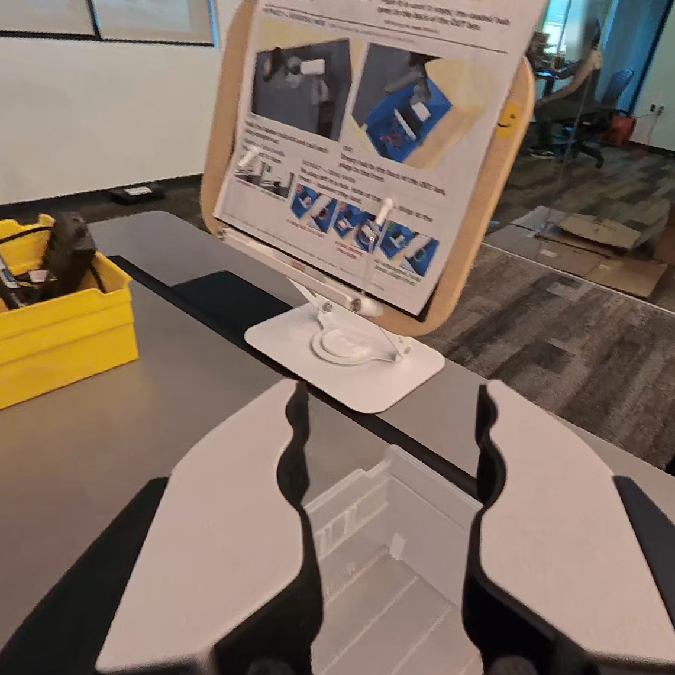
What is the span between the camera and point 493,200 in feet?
1.253

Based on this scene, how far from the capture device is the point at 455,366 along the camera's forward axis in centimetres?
60.7

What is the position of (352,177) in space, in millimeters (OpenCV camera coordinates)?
(20, -138, 459)

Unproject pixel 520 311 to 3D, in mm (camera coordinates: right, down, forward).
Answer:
(910, -110, 2269)

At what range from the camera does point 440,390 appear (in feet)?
1.843

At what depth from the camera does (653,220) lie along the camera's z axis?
3668mm

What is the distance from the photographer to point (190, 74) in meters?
3.323

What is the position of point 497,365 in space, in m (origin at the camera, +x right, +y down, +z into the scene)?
(0.665, 0.126, 1.874)

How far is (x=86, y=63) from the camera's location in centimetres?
293.0

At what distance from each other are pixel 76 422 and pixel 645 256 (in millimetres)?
3422

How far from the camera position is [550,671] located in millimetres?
55

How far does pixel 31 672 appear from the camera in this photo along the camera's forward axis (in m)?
0.060

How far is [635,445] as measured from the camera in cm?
148.2
